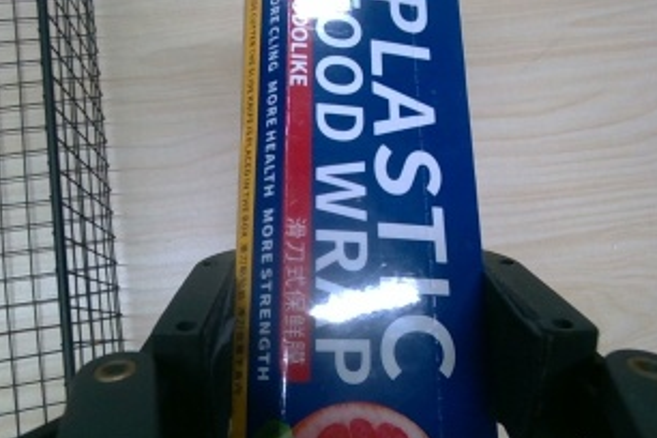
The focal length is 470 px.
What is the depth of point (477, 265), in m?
0.091
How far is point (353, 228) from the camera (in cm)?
8.8
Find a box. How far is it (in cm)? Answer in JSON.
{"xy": [363, 428], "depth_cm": 7.9}
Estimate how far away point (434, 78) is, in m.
0.103
